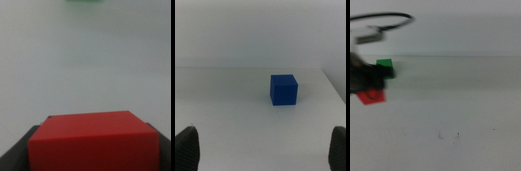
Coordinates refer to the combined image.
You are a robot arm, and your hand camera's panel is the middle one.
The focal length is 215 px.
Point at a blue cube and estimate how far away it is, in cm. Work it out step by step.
Position in the image: (283, 89)
Edges: (283, 74), (283, 105)
Size in the image = 105 - 74 = 31 px
Real size ≈ 6.8 cm
Distance from the camera = focal length · real size / size in the image = 215 · 6.8 / 31 = 47.2 cm
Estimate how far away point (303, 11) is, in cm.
58.1
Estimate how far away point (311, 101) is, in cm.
49.2
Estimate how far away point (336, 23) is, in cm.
59.7
